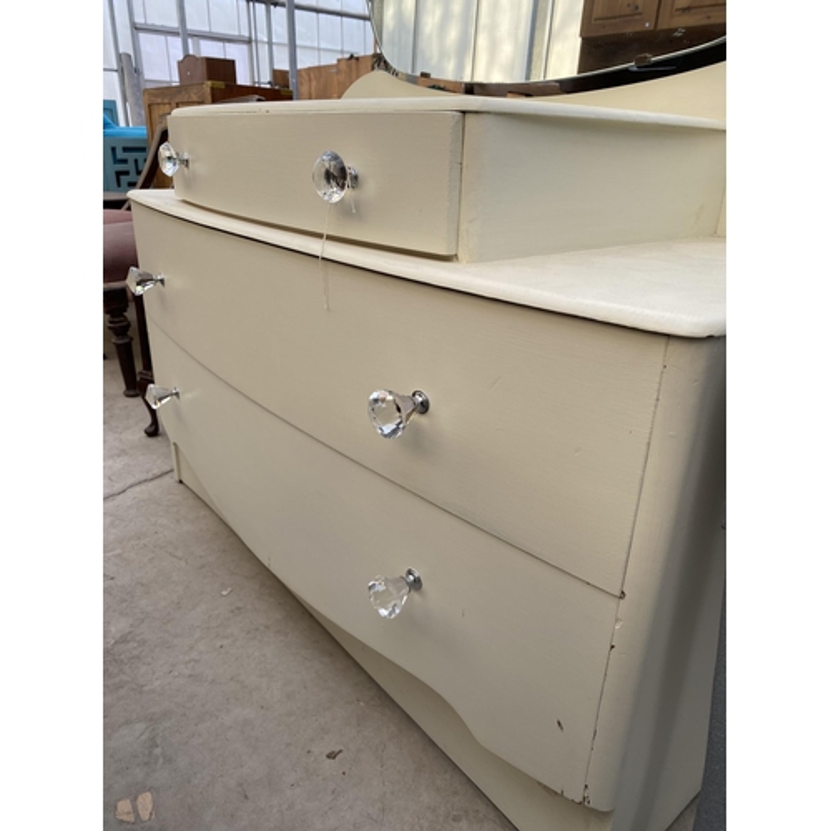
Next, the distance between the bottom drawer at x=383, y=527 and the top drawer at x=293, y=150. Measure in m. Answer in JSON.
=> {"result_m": 0.56}
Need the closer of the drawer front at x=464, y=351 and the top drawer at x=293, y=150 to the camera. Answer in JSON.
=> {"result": "drawer front"}
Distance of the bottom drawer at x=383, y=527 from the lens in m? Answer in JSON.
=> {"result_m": 1.25}
